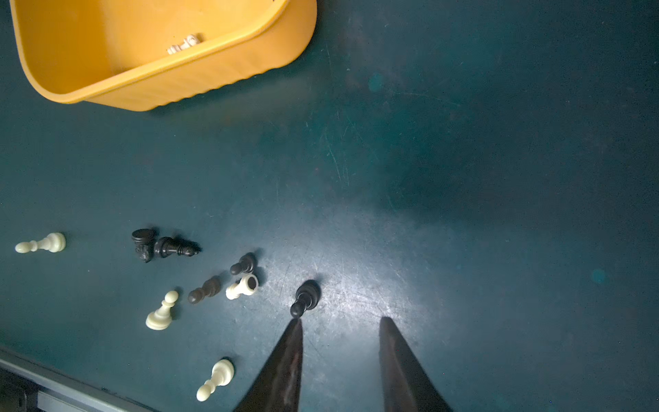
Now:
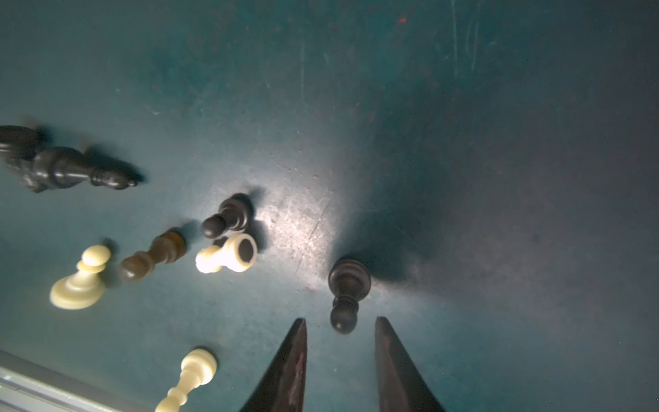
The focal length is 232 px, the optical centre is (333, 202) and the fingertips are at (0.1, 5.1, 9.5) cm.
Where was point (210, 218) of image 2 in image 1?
[234, 264]
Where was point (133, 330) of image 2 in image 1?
[184, 349]
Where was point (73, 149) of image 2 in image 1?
[169, 237]
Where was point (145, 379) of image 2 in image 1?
[186, 392]
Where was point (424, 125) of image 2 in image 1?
[333, 210]
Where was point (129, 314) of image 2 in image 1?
[183, 337]
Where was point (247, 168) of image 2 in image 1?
[253, 238]
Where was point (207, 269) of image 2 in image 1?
[232, 296]
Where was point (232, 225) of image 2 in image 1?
[245, 269]
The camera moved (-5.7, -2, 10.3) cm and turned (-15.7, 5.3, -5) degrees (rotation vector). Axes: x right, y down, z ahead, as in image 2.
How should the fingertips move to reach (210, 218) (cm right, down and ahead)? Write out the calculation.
Match in image 1: (234, 264)
Lens distortion: small, but non-square pixels can throw off triangulation
Estimated depth: about 10.3 cm
Right of the camera = (x - centre x) * depth / focal length = (210 - 333) * 10.3 / 232 = -5.5 cm
Down from the camera = (y - centre y) * depth / focal length = (218 - 202) * 10.3 / 232 = 0.7 cm
From the fingertips = (right, down, depth) - fingertips = (-5.5, 0.7, 10.3) - (0.1, 5.1, 9.5) = (-5.6, -4.4, 0.8) cm
Between the fingers? no
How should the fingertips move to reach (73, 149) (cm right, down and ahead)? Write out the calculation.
Match in image 1: (169, 237)
Lens distortion: small
Without the rotation = (169, 237) rotated by (15.7, -5.3, 5) degrees = (134, 157)
Parallax in x = 134 - 73 = 61 px
Pixels from centre = 134 - 333 = -199 px
Depth = (focal length * move right - pixels from centre * move ahead) / parallax = (232 * (-5.7) - (-199) * 10.3) / 61 = (-1322.4 - (-2049.7)) / 61 = 727.3 / 61 = 11.9 cm
Right of the camera: about -13.5 cm
Down from the camera: about -2.6 cm
From the fingertips = (right, down, depth) - fingertips = (-13.5, -2.6, 11.9) - (0.1, 5.1, 9.5) = (-13.6, -7.7, 2.4) cm
Between the fingers? no
